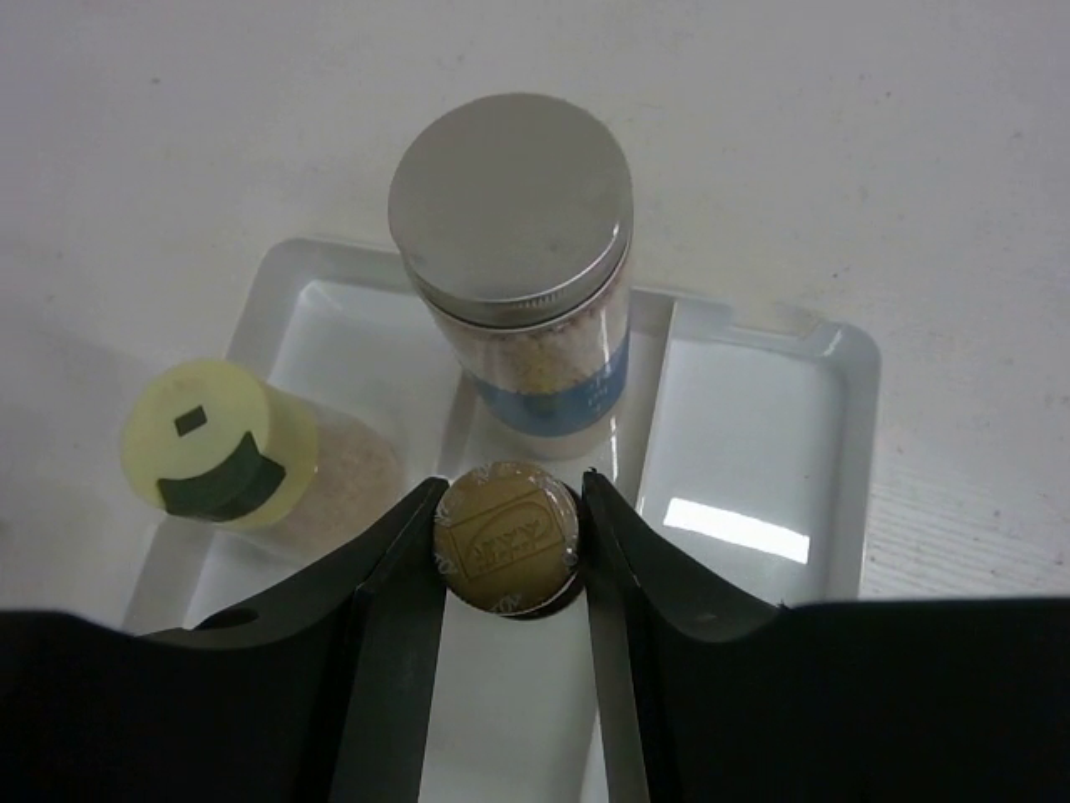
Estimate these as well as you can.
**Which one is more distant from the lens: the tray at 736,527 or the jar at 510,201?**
tray

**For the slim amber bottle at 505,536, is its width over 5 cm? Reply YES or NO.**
NO

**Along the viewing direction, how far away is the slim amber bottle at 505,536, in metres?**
0.116

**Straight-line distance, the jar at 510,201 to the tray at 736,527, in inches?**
6.9

